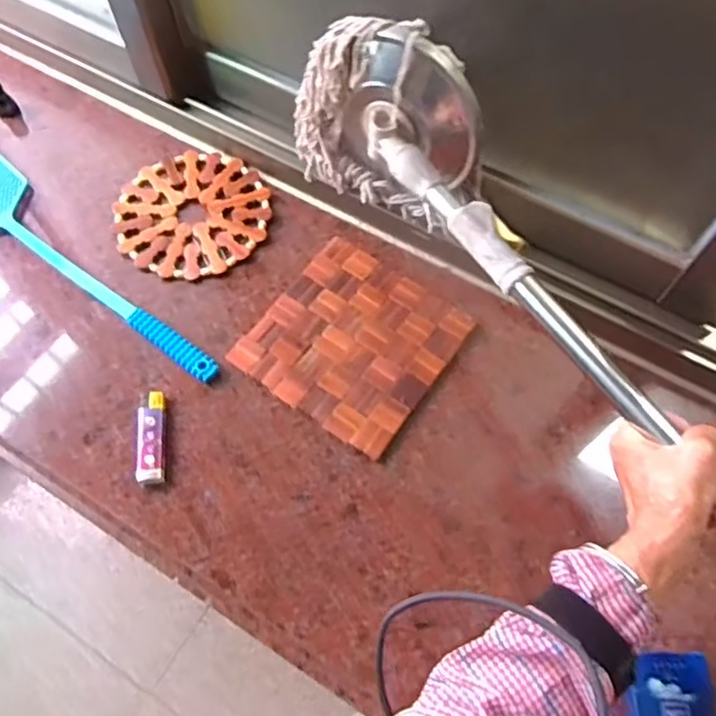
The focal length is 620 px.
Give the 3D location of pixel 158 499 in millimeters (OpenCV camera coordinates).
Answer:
(-170, 120, 524)

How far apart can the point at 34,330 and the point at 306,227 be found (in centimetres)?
190.1

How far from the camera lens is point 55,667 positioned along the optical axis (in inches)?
48.27

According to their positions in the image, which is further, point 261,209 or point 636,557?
point 261,209

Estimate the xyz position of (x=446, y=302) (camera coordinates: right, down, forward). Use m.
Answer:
(0.086, -0.054, 0.601)

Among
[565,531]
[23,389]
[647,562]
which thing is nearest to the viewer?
[647,562]

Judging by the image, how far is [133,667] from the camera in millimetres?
1194

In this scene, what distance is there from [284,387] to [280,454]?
0.199 ft

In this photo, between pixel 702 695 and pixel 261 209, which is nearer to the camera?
pixel 702 695

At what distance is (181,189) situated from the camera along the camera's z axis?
0.67 metres

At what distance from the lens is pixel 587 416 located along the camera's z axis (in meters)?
0.55

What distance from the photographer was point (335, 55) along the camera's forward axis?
1.690ft

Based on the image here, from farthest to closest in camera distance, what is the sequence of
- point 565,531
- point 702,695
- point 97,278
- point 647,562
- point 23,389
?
point 23,389
point 97,278
point 565,531
point 702,695
point 647,562

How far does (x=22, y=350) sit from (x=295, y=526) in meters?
2.02

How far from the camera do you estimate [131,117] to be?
72.7 cm

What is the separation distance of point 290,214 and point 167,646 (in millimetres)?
966

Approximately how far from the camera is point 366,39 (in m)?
0.50

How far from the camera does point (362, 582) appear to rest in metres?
0.49

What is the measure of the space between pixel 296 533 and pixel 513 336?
270 millimetres

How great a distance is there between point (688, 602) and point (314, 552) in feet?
0.98

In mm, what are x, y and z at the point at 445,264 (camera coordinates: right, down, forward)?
(88, -95, 624)

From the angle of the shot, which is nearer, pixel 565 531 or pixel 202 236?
pixel 565 531

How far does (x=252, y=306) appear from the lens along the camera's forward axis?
1.988ft
